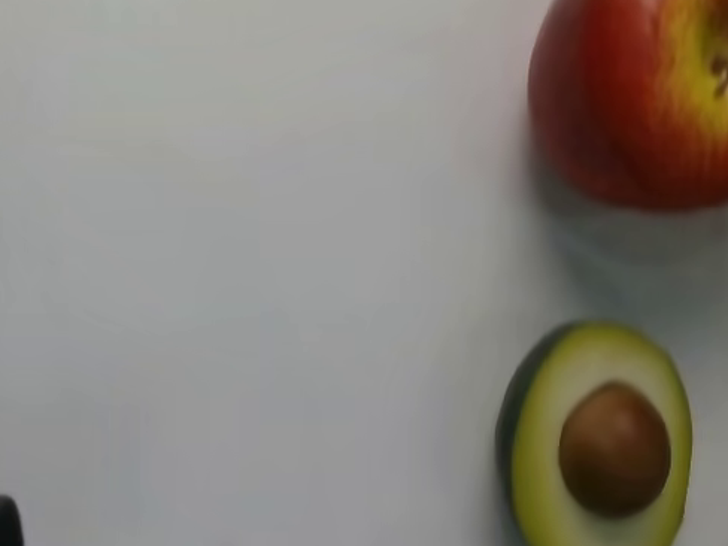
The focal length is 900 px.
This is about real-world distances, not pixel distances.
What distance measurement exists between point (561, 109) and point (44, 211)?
0.504 feet

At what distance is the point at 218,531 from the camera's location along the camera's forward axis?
283 mm

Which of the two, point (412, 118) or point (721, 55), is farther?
point (412, 118)

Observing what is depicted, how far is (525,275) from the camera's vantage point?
0.972ft

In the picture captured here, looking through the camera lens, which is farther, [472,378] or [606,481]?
[472,378]

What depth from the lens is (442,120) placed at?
0.949 ft

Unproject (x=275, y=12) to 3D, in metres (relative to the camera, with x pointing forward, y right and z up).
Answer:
(0.279, -0.027, 0.080)

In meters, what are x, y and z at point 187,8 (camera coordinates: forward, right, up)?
(0.275, -0.054, 0.080)

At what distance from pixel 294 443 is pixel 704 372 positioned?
14.2 centimetres

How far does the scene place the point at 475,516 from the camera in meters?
0.30

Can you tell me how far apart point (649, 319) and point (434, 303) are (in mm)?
74

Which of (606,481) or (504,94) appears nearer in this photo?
(606,481)

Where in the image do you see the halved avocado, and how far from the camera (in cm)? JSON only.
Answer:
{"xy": [600, 466], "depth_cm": 23.9}

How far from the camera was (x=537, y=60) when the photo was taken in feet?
0.83

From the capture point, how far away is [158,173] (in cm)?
27.6

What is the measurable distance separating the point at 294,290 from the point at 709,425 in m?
0.15

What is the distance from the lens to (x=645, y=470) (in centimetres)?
23.9

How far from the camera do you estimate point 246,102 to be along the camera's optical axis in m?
0.28
